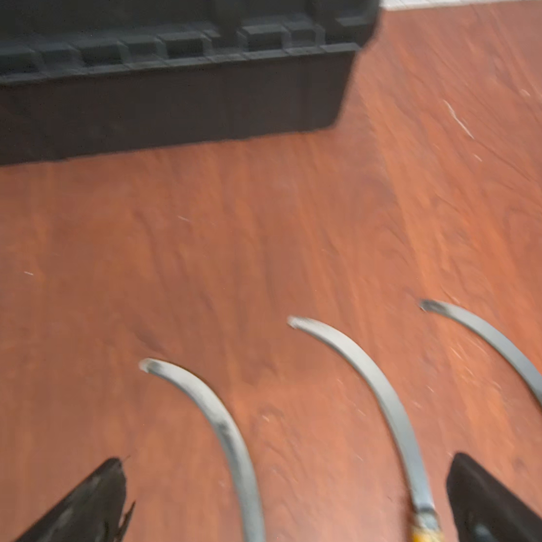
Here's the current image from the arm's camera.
how far forward must the claw go to be level with the curved grey blade @ (171, 372)
Round it.
Answer: 14 cm.
